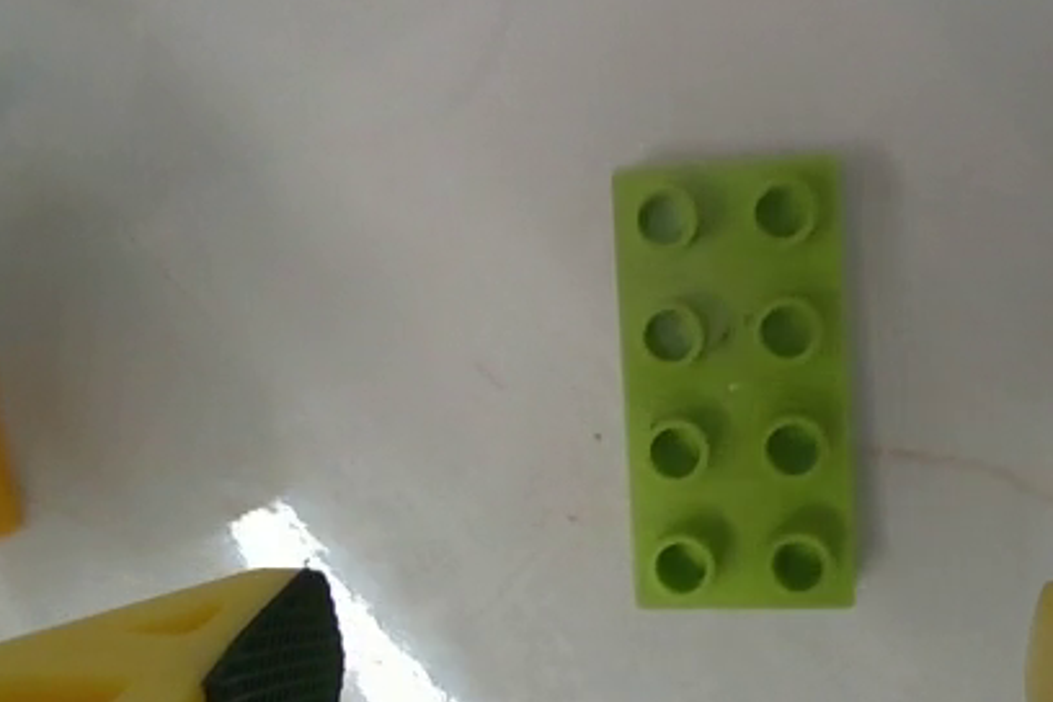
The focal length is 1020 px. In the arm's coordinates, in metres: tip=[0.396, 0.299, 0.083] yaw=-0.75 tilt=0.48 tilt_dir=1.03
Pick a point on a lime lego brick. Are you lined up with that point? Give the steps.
Lime lego brick: at (736, 383)
Going straight down, the gripper lands at: (715, 497)
Offset right in the image ≈ 0.003 m
Offset up in the image ≈ 0.015 m
Image right, in the arm's axes = (cos(yaw), sin(yaw)) = (cos(-0.75), sin(-0.75)) = (0.732, -0.682)
Image up, in the arm's axes = (-sin(yaw), cos(yaw)) = (0.682, 0.732)
Move = offset right * image right + offset up * image up = 0.003 * (0.732, -0.682) + 0.015 * (0.682, 0.732) = (0.012, 0.009) m
Target = tip + move = (0.396, 0.299) + (0.012, 0.009) = (0.408, 0.308) m
Length of the move = sqrt(0.012^2 + 0.009^2) = 0.015 m
Lined up (within 0.02 m)? 0.015 < 0.02, so yes
